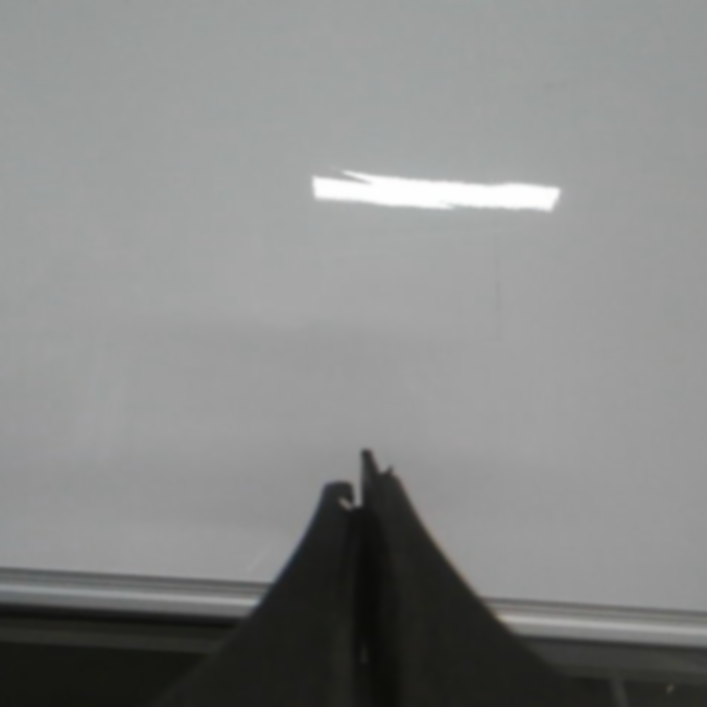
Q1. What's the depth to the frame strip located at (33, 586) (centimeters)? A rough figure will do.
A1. 37 cm

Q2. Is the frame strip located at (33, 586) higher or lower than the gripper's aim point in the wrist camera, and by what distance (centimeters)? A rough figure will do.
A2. 18 cm down

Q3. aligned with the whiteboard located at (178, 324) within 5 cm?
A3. No

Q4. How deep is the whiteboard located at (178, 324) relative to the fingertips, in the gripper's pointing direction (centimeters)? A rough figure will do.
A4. 23 cm

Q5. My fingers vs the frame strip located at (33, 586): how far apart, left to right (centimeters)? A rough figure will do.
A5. 16 cm to the left

